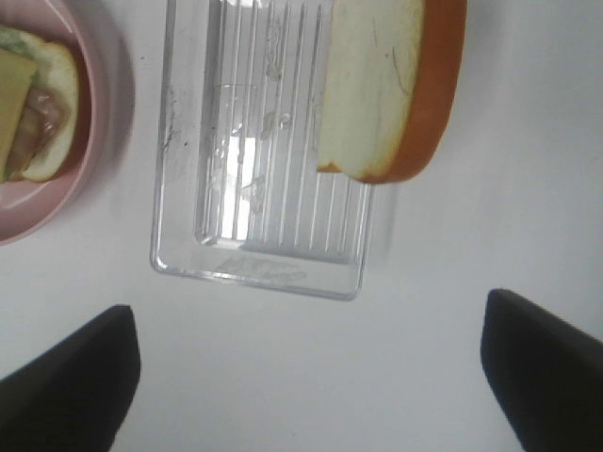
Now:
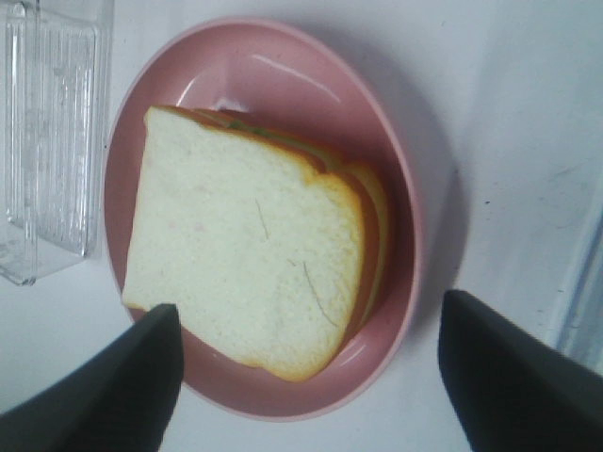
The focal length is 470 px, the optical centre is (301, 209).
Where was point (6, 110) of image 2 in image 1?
out of view
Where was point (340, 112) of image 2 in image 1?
[29, 12]
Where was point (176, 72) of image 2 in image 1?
out of view
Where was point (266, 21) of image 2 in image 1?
out of view
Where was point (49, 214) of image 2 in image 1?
out of view
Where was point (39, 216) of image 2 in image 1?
out of view
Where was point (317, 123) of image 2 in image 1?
[14, 23]
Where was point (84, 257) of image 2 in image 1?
out of view
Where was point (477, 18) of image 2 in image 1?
out of view
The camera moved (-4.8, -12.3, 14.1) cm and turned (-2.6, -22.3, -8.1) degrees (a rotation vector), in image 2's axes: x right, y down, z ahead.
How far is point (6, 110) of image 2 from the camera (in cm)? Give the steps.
In image 1: out of view, so can't triangulate
Estimated depth ≈ 39.9 cm
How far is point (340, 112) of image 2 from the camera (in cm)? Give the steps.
In image 1: (29, 12)
Lens distortion: small
Without the rotation = (29, 12) rotated by (2.6, 22.3, 8.1) degrees = (261, -9)
Shift in y = -9 - 112 = -121 px
Pixels from centre = -9 - 209 = -218 px
Depth = (focal length × move down - pixels from centre × move ahead) / shift = (470 × (-12.3) - (-218) × 14.1) / (-121) = (-5781 - (-3073.8)) / (-121) = -2707.2 / (-121) = 22.4 cm
